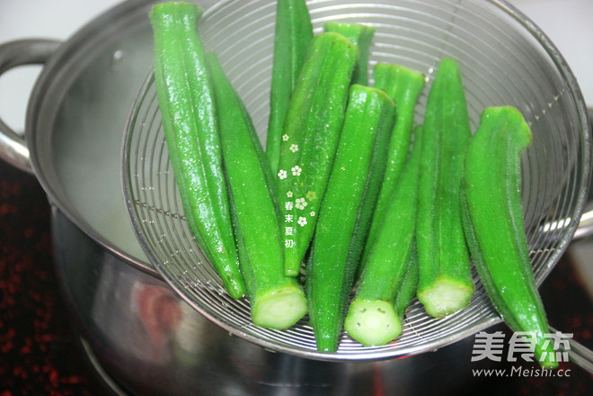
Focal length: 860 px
Along the camera's viewing axis, the cut end of okra at (x=372, y=322) is 292 millimetres out.
Along the camera's viewing axis, the green okra at (x=255, y=212) is 316 millimetres out.
The vector from the cut end of okra at (x=372, y=322) to the green okra at (x=255, y=212) has a length of 60 millimetres.
To fit around the cut end of okra at (x=372, y=322), the fingers should spread 19 millimetres.
Along its longest axis, the green okra at (x=255, y=212) measures 104 millimetres.
